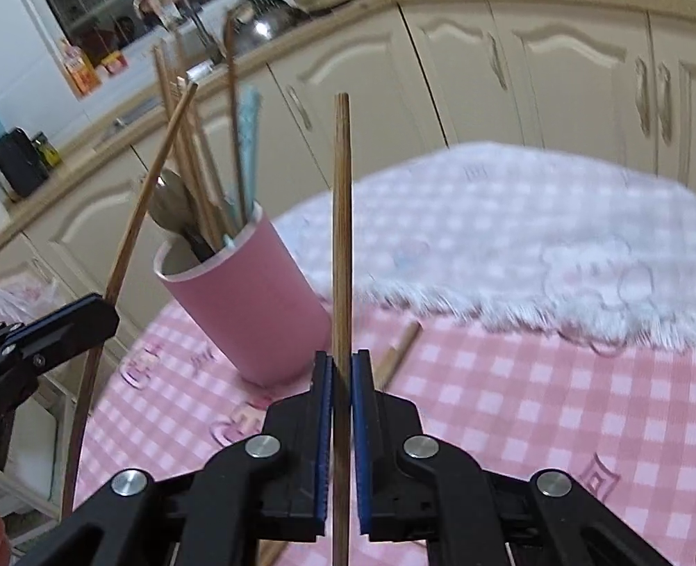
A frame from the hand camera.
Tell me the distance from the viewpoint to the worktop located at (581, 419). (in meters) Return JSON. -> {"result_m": 0.19}
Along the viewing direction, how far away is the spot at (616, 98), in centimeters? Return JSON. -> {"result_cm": 62}
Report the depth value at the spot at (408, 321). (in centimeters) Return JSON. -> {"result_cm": 29}
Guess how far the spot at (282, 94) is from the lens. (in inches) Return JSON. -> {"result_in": 43}
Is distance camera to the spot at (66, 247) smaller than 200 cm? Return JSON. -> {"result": true}
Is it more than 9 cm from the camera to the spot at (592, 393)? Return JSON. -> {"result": true}
